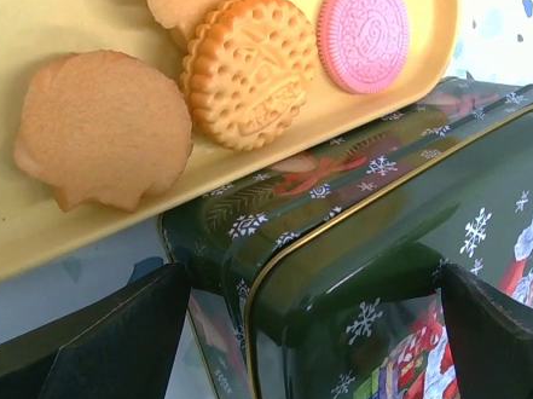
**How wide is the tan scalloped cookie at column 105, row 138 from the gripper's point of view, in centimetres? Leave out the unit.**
3.9

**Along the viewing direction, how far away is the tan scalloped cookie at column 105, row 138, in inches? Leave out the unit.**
4.4

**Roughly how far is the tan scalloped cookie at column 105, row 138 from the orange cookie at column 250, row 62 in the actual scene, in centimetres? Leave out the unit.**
4.3

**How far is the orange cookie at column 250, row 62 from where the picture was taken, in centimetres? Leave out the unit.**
13.1

